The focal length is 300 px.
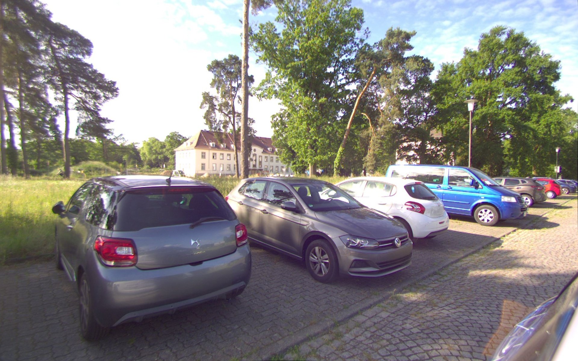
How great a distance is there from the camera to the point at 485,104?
2010 inches

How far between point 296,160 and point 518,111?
138ft

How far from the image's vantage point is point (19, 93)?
112 ft

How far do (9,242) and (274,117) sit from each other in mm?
68781

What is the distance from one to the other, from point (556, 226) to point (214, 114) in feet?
163

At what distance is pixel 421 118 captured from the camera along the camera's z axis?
48.3m

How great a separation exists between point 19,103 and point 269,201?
139 feet

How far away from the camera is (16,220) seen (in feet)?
21.6

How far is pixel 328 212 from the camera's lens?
15.1ft

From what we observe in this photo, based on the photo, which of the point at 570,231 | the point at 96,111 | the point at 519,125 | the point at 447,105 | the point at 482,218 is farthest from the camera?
the point at 447,105

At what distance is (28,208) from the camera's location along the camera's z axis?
26.4 feet

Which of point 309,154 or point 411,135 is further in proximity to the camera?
point 411,135

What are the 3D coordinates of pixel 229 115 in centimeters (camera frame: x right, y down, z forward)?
(-1018, -1089, 5472)

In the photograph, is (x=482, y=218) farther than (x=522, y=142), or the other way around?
(x=522, y=142)

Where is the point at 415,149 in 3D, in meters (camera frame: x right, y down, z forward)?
(20.47, -4.18, 46.76)

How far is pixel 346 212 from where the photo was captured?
4603 mm

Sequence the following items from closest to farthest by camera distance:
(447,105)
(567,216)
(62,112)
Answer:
(567,216), (62,112), (447,105)

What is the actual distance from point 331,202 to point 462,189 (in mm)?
7250

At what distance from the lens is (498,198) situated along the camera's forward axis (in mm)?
9607

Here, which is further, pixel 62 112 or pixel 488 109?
pixel 488 109

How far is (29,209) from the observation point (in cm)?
797

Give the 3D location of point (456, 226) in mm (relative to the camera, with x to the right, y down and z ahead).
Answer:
(5271, 1462, 9181)

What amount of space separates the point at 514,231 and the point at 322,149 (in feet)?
114
